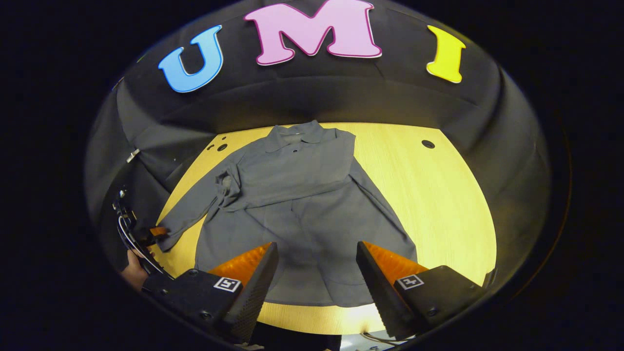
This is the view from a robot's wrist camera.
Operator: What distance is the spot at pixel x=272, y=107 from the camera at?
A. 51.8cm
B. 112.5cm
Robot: A
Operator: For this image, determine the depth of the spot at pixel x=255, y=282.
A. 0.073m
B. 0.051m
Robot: A
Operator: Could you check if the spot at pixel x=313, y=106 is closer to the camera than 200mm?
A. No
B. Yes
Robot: A
